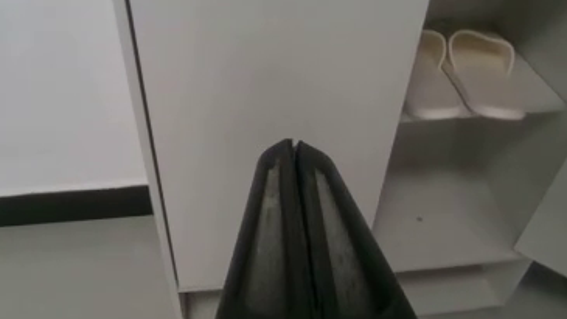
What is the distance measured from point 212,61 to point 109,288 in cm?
56.3

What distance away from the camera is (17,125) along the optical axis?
0.794 meters

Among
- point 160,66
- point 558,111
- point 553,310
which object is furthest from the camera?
point 553,310

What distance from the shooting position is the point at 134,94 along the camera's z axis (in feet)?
1.428

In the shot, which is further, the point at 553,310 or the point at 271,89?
the point at 553,310

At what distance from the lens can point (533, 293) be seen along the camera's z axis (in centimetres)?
89.9

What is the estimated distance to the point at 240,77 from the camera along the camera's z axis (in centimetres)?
45.4

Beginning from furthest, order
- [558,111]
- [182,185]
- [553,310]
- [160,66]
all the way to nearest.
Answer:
[553,310], [558,111], [182,185], [160,66]

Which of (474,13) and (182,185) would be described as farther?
(474,13)

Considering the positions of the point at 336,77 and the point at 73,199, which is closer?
the point at 336,77

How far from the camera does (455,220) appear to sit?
2.672 ft

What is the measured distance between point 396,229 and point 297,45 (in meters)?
0.436

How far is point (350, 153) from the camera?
55.2 centimetres

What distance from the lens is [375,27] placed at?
0.451m

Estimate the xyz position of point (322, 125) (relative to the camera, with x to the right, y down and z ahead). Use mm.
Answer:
(38, -34, 514)

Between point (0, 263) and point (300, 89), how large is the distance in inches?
27.27

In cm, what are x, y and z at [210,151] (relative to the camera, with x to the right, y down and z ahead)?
(-7.3, -0.8, 50.5)

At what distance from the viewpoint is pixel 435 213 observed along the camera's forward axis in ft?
2.696

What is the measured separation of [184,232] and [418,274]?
47.1cm

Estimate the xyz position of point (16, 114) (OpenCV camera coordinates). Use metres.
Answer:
(-0.421, -0.071, 0.780)

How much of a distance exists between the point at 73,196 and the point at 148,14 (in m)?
0.608

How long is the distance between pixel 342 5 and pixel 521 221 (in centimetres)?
50.8

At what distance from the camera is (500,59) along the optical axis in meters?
0.707
